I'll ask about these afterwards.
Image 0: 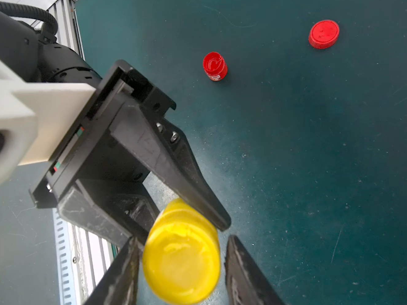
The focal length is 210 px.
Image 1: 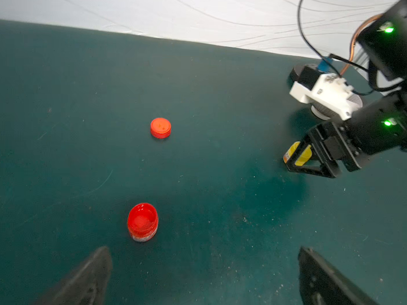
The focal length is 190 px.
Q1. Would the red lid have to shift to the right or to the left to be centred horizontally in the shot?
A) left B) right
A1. B

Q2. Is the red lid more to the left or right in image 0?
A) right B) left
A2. A

